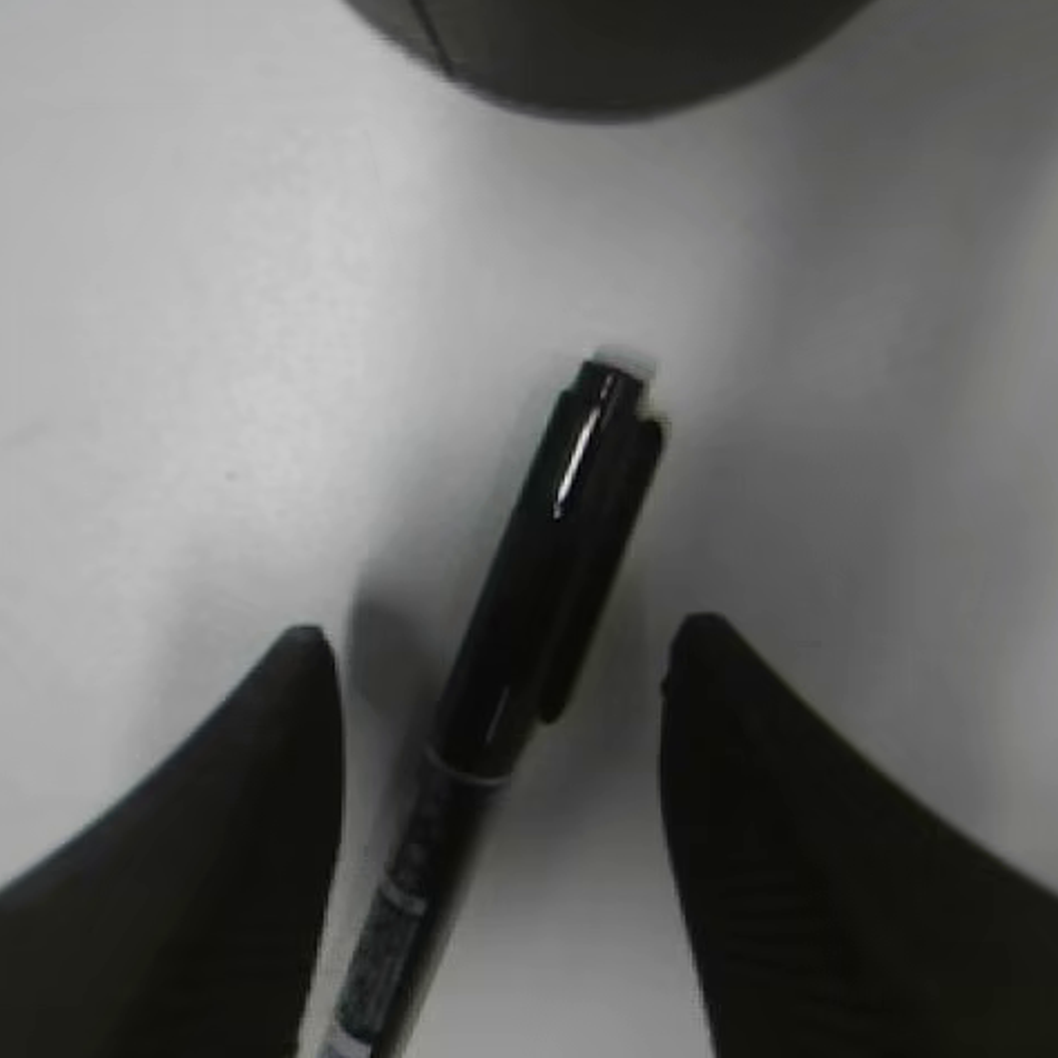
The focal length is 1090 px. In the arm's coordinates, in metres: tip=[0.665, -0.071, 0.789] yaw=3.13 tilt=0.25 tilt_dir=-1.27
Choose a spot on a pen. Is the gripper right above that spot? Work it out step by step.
Pen: pixel (507, 657)
Where the gripper would land: (506, 697)
Error right in the image ≈ 0.000 m
Error up in the image ≈ 0.004 m
Image right, in the arm's axes = (cos(yaw), sin(yaw)) = (cos(3.13), sin(3.13)) = (-1.000, 0.012)
Image up, in the arm's axes = (-sin(yaw), cos(yaw)) = (-0.012, -1.000)
Move = error right × image right + error up × image up = 0.000 × (-1.000, 0.012) + 0.004 × (-0.012, -1.000) = (0.000, -0.004) m
Target = tip + move = (0.665, -0.071) + (0.000, -0.004) = (0.665, -0.075) m
Distance to move = √(0.000² + (-0.004)²) = 0.004 m
Lined up (within 0.02 m)? 0.004 < 0.02, so yes
